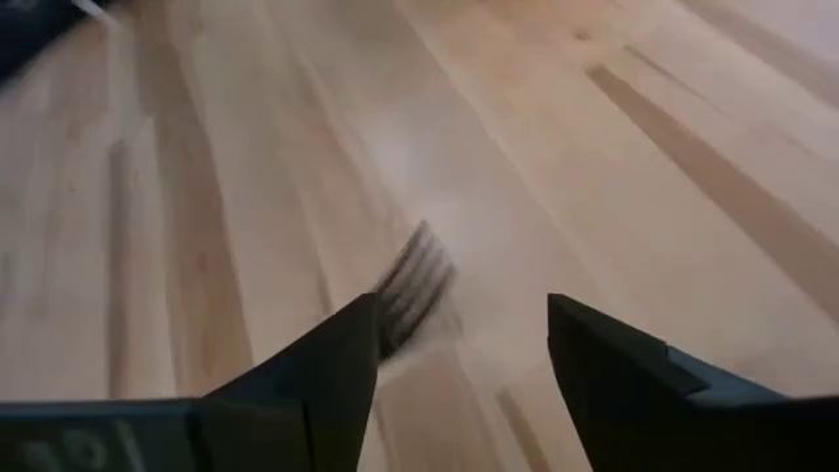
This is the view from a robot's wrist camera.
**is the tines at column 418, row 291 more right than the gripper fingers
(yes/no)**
No.

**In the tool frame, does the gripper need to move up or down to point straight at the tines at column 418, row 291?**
down

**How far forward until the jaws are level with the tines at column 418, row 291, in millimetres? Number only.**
51

